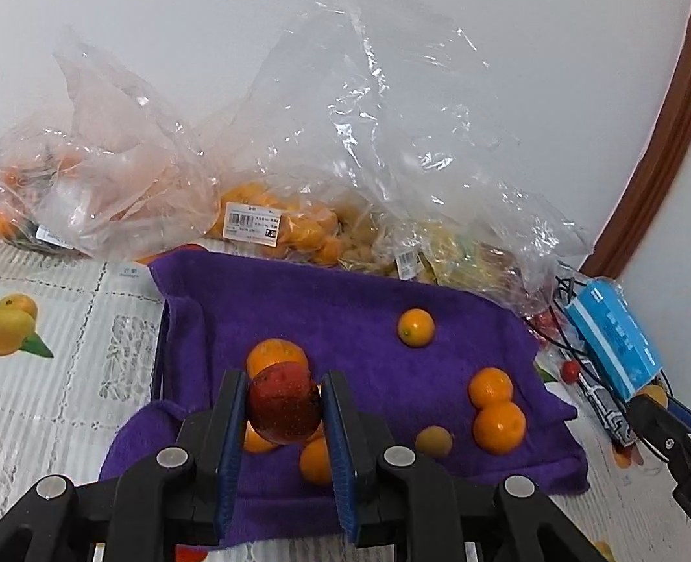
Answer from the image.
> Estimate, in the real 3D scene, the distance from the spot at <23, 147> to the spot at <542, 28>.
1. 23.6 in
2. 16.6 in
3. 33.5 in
1
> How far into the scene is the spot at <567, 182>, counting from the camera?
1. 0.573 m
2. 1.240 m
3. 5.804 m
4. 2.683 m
1
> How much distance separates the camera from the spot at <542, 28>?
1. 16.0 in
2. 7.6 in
1
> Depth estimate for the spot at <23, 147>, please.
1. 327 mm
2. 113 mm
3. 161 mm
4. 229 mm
4
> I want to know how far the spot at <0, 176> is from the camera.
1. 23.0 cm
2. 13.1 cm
1
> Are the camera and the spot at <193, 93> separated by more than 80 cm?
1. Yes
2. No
2
